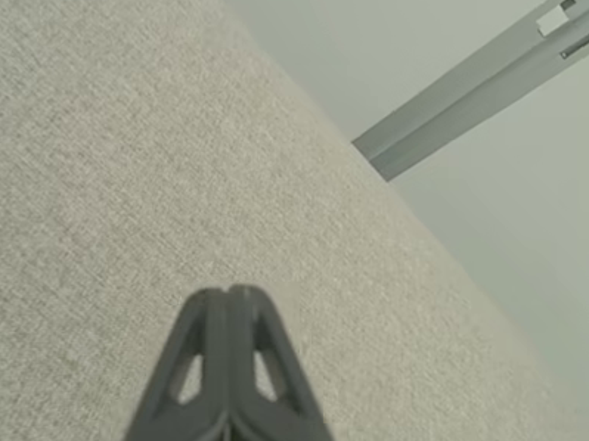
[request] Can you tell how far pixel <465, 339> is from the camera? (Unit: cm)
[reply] approx. 40.6 cm
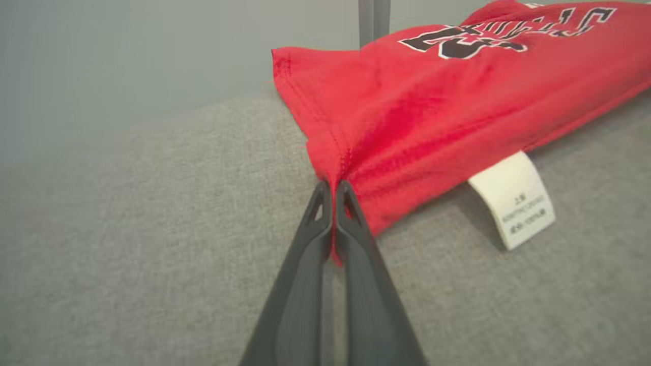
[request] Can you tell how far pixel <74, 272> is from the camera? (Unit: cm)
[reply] approx. 14.9 cm
